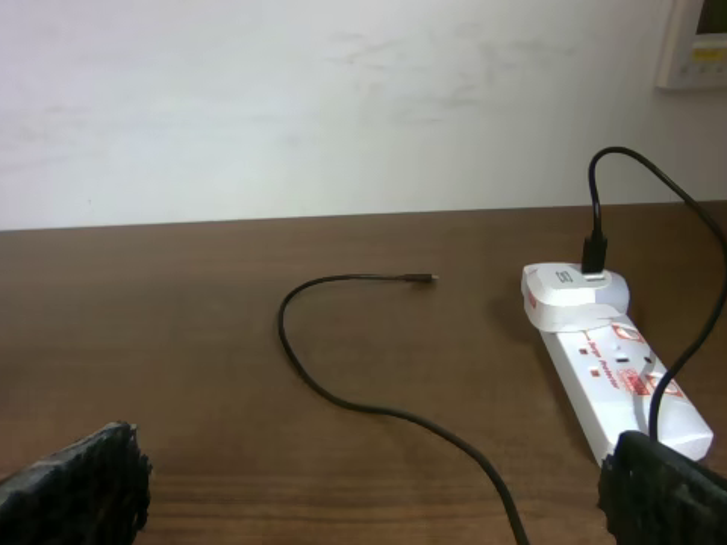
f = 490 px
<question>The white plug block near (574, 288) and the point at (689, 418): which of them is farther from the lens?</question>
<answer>white plug block near (574, 288)</answer>
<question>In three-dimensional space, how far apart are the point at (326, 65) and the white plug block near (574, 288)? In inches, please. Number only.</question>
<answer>14.2</answer>
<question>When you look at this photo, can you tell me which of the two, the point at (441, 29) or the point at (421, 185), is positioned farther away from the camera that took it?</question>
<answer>point at (421, 185)</answer>
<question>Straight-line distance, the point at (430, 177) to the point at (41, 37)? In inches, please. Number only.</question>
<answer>17.8</answer>
